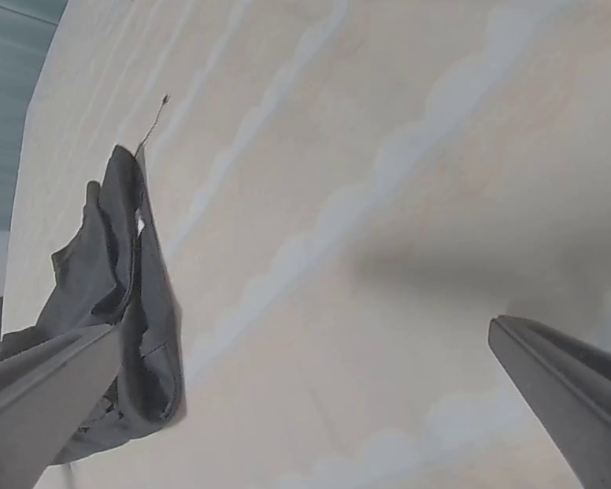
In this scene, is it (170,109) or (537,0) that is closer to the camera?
(537,0)

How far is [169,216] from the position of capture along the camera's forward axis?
0.844 ft

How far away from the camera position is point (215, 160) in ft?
0.718

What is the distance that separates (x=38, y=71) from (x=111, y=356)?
2047mm

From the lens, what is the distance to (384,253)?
134 millimetres

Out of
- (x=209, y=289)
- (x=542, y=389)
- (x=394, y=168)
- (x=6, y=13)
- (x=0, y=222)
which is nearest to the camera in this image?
(x=542, y=389)

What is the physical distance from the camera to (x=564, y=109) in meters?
0.092

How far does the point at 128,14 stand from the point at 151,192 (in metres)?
0.274

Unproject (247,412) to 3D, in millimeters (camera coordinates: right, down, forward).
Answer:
(-25, 76, 184)

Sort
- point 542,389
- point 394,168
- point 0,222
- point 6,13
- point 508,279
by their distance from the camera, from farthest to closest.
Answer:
1. point 0,222
2. point 6,13
3. point 394,168
4. point 508,279
5. point 542,389

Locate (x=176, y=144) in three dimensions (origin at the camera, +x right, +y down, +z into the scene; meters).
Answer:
(-0.086, -0.064, 0.258)

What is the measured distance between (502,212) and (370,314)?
55 mm

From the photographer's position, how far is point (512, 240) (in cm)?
10.4

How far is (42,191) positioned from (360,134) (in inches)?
29.34

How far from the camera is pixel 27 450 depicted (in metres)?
0.065

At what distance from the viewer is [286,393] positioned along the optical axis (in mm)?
167

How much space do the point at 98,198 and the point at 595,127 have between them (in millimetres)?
364

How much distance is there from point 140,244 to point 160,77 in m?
0.133

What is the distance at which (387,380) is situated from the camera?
0.433 ft

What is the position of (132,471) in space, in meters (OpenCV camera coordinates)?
(-0.121, 0.170, 0.279)

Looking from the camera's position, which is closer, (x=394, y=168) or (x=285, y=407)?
(x=394, y=168)

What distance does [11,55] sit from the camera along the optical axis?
1435 millimetres

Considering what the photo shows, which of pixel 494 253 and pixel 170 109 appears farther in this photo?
pixel 170 109
